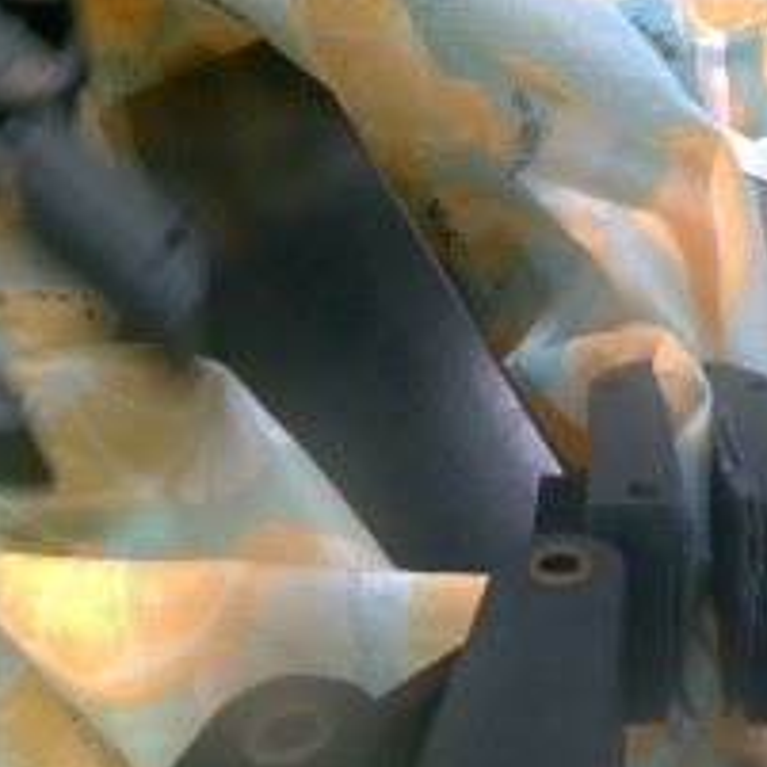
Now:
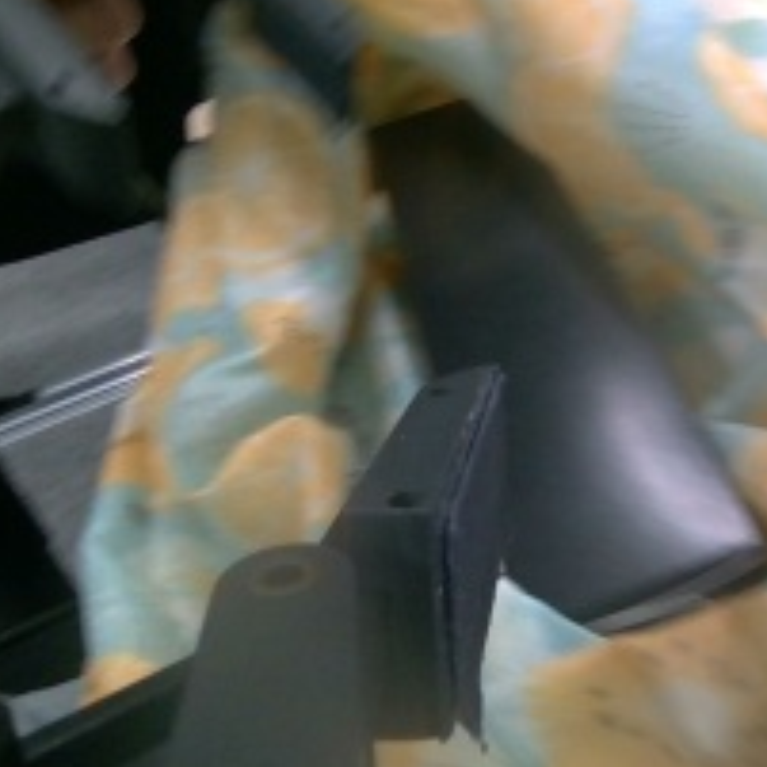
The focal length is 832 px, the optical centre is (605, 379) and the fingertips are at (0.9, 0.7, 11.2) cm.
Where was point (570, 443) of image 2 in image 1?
[391, 422]
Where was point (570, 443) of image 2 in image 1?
[391, 422]
